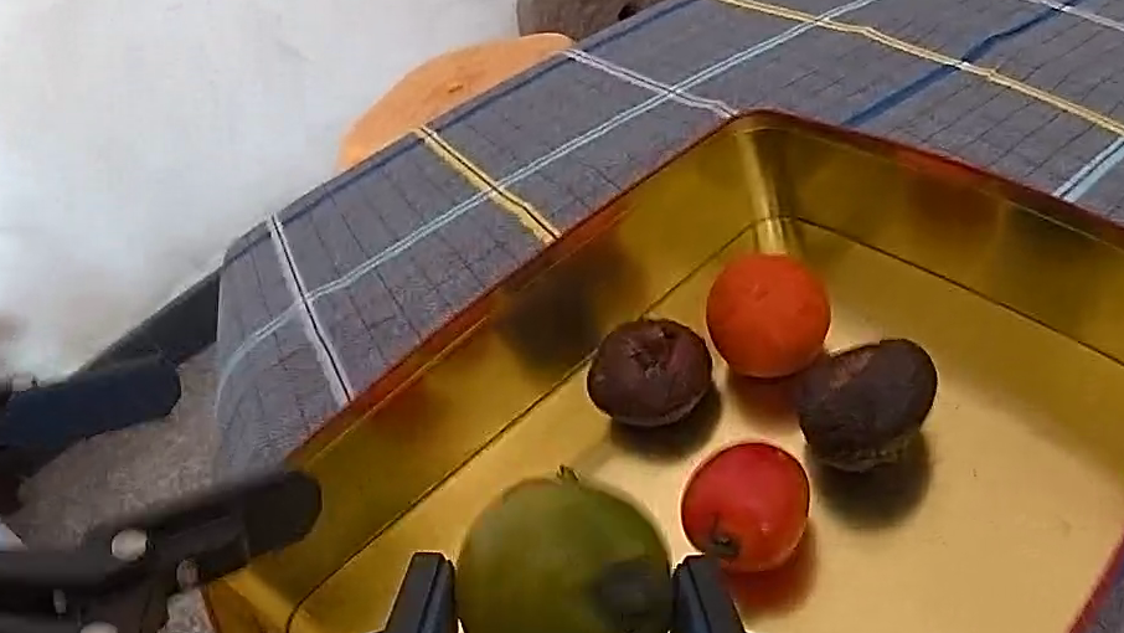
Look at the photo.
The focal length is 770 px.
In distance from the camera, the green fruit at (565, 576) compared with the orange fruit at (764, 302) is closer.
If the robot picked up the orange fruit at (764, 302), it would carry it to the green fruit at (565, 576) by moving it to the left in the frame.
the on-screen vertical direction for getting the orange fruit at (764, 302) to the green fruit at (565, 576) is down
